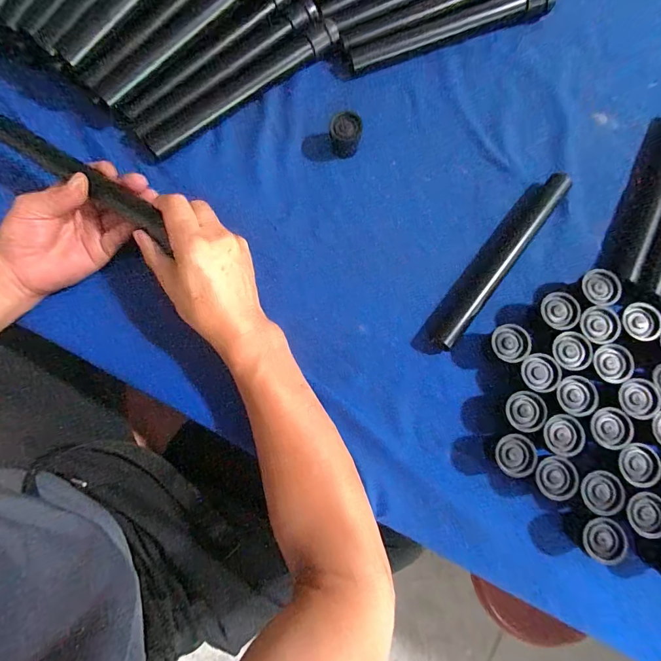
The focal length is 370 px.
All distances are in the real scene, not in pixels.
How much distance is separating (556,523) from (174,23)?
62.8 centimetres

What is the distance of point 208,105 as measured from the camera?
407mm

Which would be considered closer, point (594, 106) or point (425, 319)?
point (425, 319)

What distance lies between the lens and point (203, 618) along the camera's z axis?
0.404 metres

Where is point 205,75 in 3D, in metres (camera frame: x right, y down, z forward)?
(-0.140, -0.285, 0.411)

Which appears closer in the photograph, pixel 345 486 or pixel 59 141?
pixel 345 486

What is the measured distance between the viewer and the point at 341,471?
0.298 metres

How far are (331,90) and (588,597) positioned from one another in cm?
56.2

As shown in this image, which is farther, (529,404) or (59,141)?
(59,141)

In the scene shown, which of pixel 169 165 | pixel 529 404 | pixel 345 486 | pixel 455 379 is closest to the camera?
pixel 345 486

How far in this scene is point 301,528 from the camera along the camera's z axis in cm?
28.0

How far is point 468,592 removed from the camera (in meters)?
0.886

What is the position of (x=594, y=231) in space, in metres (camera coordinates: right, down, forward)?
(0.275, -0.103, 0.383)

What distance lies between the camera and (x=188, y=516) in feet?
1.388

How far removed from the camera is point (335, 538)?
27.2 cm

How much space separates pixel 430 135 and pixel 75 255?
0.393 meters

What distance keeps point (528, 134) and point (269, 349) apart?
14.70 inches

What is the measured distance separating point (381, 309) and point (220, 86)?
0.305 m

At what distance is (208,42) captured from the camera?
409 millimetres

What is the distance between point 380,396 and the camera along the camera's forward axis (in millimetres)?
360

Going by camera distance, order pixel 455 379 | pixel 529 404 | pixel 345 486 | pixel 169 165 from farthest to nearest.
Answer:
pixel 169 165
pixel 455 379
pixel 529 404
pixel 345 486

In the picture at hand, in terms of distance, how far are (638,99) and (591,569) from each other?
0.493 m

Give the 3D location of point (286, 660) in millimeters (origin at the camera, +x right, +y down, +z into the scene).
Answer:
(-25, 186, 207)
